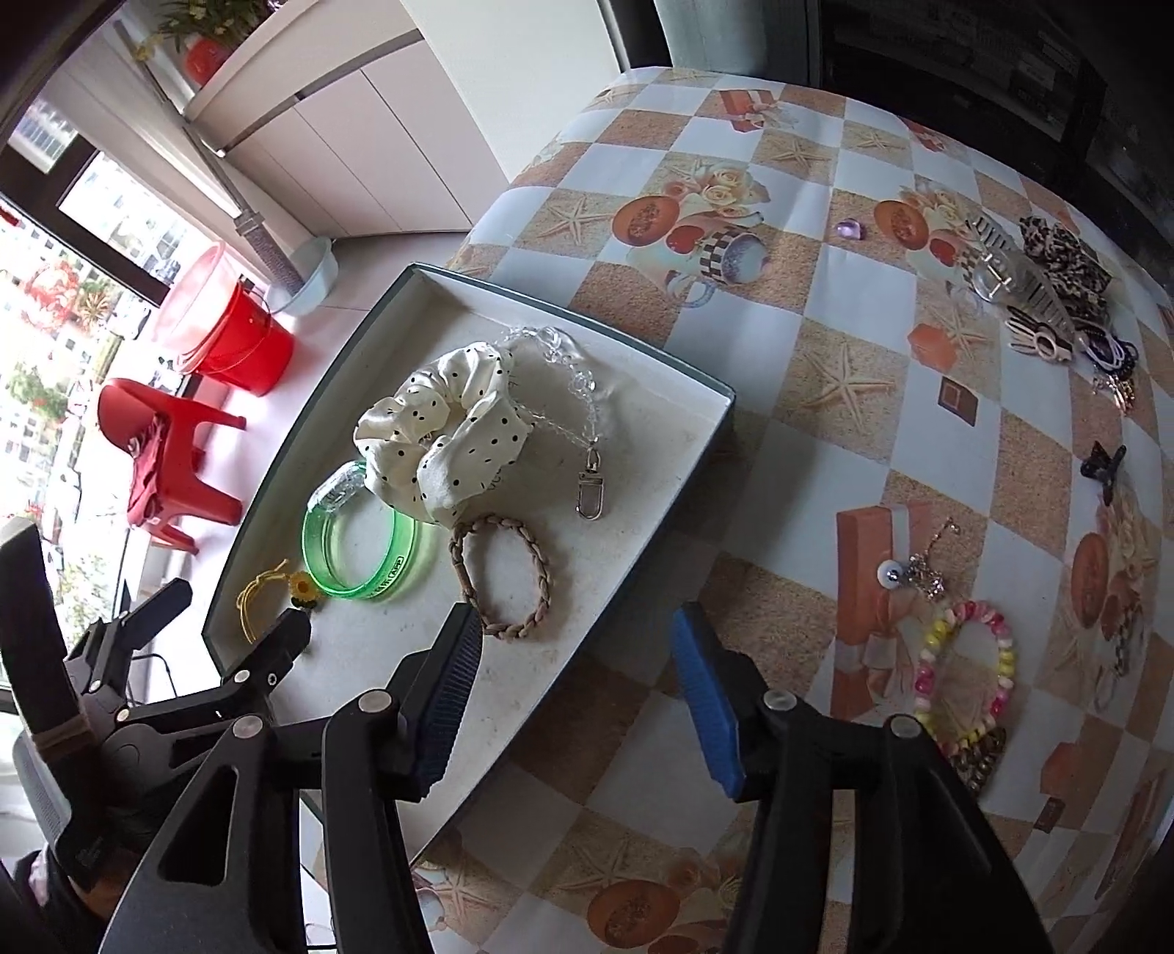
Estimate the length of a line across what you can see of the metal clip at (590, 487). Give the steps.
True size ~ 3.4 cm
Edge pixels: (588, 519), (594, 446)
Size in pixels = sqrt((594 - 588)**2 + (519 - 446)**2) = 73 px
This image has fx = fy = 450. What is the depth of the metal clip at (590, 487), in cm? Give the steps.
Distance = focal length * true size / size in pixels = 450 * 3.4 / 73 = 21.0 cm
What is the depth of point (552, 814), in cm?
17.6
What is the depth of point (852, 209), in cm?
21.0
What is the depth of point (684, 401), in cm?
20.1
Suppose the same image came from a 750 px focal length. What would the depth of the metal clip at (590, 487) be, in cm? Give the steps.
Distance = focal length * true size / size in pixels = 750 * 3.4 / 73 = 34.9 cm
